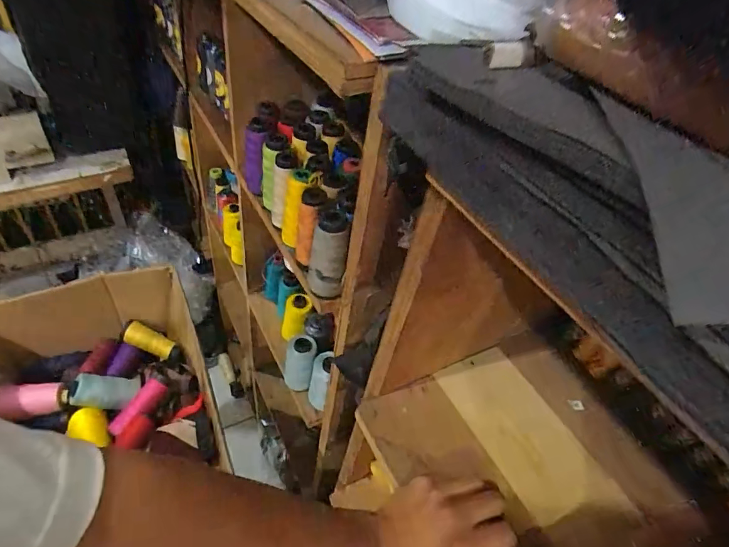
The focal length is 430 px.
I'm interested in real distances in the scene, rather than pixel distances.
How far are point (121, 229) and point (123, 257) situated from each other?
11.1 centimetres

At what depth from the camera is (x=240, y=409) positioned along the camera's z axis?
1.45 m

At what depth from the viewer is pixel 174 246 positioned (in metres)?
1.32

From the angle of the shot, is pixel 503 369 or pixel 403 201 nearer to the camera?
pixel 403 201

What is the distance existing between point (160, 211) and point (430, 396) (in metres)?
1.32

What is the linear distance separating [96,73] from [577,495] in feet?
4.81

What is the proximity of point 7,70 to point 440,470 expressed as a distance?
126.0 cm

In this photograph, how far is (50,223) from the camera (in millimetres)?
1604

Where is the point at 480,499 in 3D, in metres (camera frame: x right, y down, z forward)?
(0.099, 0.197, 0.393)

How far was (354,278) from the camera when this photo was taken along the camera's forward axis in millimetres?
506

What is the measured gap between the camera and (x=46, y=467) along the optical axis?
0.23m

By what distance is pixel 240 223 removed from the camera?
0.94m

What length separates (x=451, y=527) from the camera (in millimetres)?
376

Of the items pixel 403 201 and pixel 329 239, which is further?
pixel 329 239

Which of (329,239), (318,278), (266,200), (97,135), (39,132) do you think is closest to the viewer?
(329,239)

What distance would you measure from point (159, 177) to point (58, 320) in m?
0.75

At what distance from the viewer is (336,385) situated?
0.69m

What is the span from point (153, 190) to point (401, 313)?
1335 mm

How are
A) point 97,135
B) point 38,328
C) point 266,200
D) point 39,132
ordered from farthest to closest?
point 97,135 > point 39,132 > point 38,328 > point 266,200

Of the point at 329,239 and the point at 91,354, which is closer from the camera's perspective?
the point at 329,239

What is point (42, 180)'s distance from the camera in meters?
1.01

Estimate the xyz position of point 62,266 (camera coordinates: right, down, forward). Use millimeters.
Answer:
(-1133, -25, 1517)

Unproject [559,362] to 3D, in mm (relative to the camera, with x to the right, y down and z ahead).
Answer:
(249, 114, 582)
